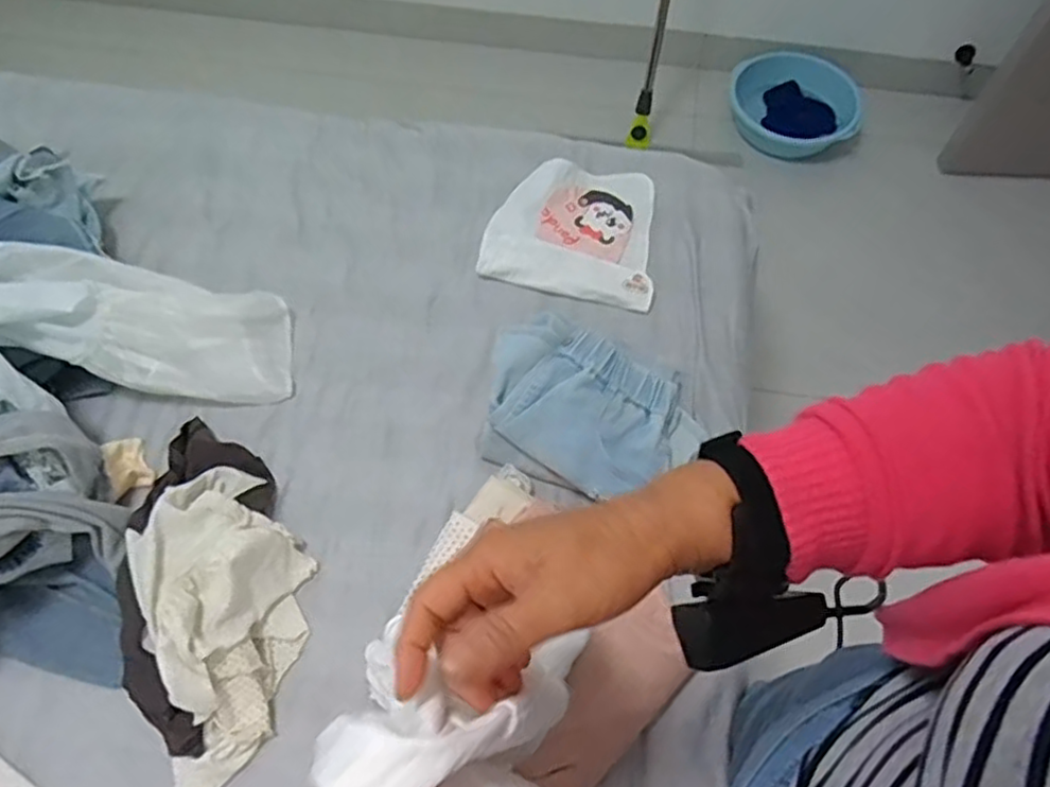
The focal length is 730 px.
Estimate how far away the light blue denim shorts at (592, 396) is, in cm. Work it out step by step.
Edge pixels: (492, 354), (707, 435)
True span ≈ 25.5 cm
Span in the image = √((707 - 492)² + (435 - 354)²) = 230 px
Distance from the camera = focal length · true span / span in the image = 730 · 25.5 / 230 = 80.9 cm
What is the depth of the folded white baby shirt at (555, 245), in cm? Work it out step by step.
Edge pixels: (479, 248), (654, 286)
True span ≈ 23.5 cm
Span in the image = √((654 - 479)² + (286 - 248)²) = 179 px
Distance from the camera = focal length · true span / span in the image = 730 · 23.5 / 179 = 95.8 cm
